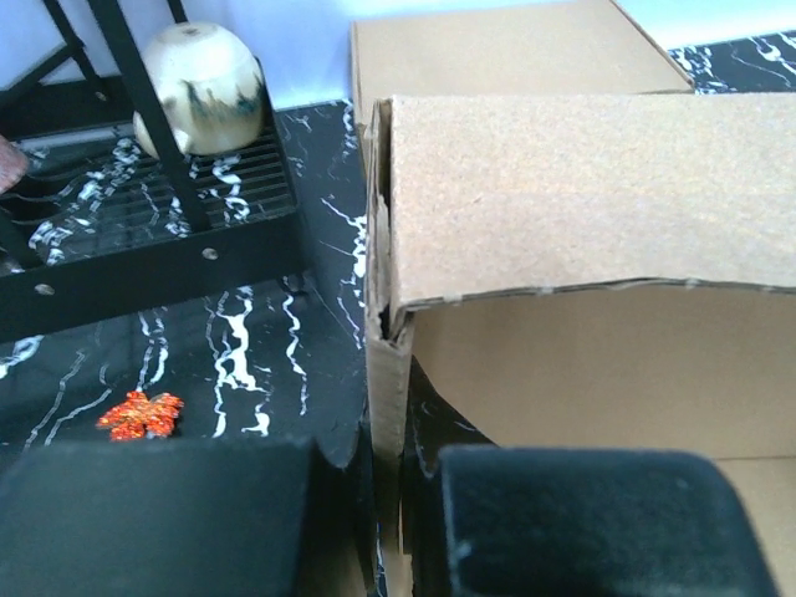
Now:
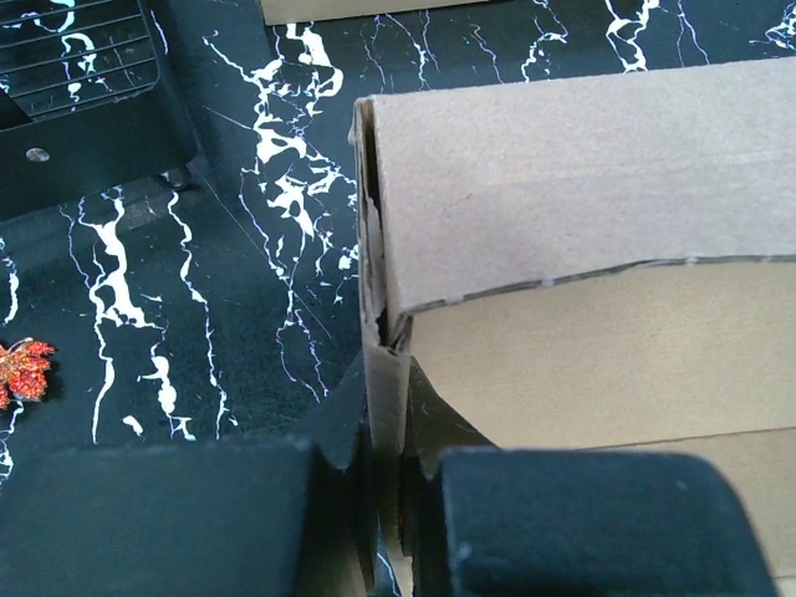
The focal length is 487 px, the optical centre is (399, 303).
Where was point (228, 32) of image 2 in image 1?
[340, 196]
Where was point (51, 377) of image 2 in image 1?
[177, 424]
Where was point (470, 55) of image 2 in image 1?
hidden
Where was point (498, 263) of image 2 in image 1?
moved
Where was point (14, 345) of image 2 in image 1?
[155, 397]
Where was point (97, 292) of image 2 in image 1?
[222, 363]
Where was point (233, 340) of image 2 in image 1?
[322, 403]
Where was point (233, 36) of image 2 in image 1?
[343, 198]
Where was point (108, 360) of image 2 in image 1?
[222, 414]
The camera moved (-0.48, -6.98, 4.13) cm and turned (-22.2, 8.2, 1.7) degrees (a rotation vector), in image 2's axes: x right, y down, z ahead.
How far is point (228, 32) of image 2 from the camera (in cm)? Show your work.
Same point in image 1: (340, 196)
Lens distortion: small
With the camera's turn undone = (340, 196) rotated by (22.2, -8.2, -1.7) degrees = (241, -38)
Parallax in y = -38 - 32 = -70 px
Pixels from centre = -38 - 303 = -341 px
Depth = (focal length × move down - pixels from centre × move ahead) / parallax = (487 × (-6.98) - (-341) × 4.13) / (-70) = (-3399.26 - (-1408.33)) / (-70) = -1990.93 / (-70) = 28.4 cm
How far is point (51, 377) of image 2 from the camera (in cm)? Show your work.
Same point in image 1: (177, 424)
Lens distortion: small
With the camera's turn undone = (177, 424) rotated by (22.2, -8.2, -1.7) degrees = (94, 242)
Parallax in y = 242 - 377 = -135 px
Pixels from centre = 242 - 303 = -61 px
Depth = (focal length × move down - pixels from centre × move ahead) / parallax = (487 × (-6.98) - (-61) × 4.13) / (-135) = (-3399.26 - (-251.93)) / (-135) = -3147.33 / (-135) = 23.3 cm
